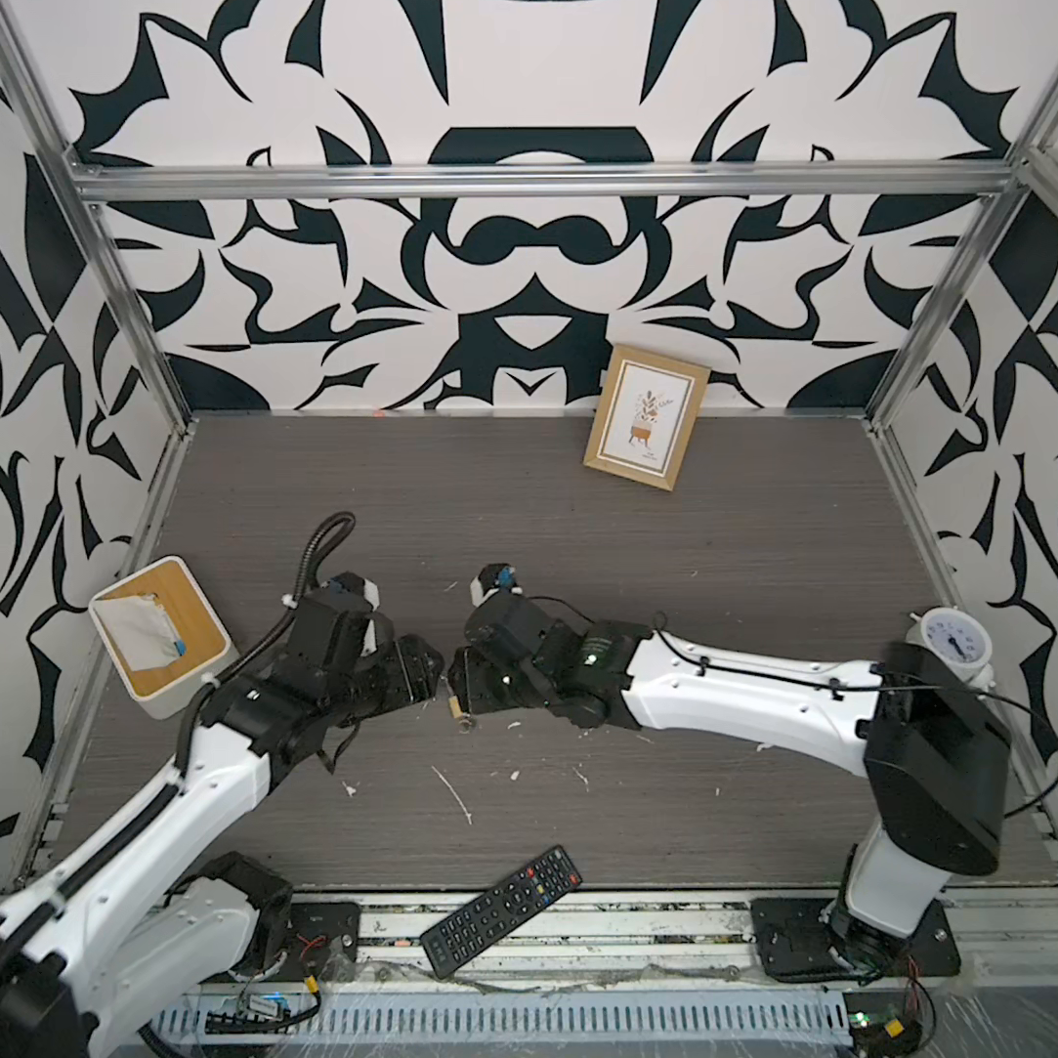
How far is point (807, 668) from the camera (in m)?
0.516
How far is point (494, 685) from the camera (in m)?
0.733
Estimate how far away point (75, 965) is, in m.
0.416
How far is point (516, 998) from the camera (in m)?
0.725
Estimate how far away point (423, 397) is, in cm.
125.7
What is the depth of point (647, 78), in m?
0.879
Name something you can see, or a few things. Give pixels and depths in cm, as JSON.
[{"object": "wooden picture frame", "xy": [643, 406], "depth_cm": 111.8}, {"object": "black remote control", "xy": [462, 938], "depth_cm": 74.0}, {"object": "white cable duct", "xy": [317, 1017], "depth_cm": 71.4}]
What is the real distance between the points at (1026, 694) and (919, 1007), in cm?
43.4
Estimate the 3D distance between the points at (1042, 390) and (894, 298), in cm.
28.1
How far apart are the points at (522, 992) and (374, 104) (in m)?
0.992
